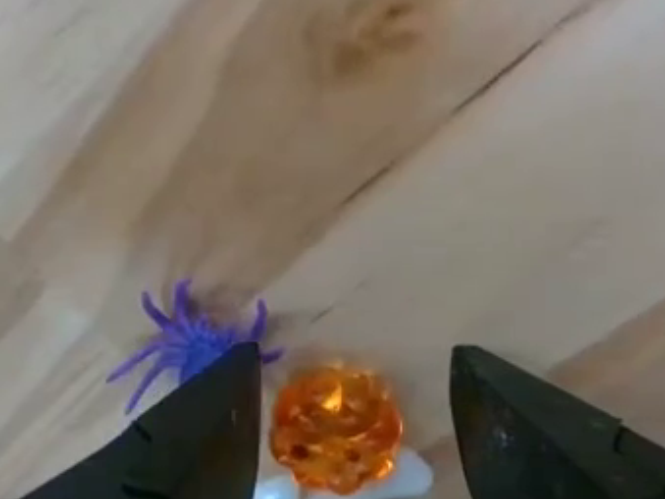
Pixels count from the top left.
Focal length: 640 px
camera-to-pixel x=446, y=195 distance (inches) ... 4
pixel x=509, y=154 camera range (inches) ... 4
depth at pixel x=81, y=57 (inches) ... 4
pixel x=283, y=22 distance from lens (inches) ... 4
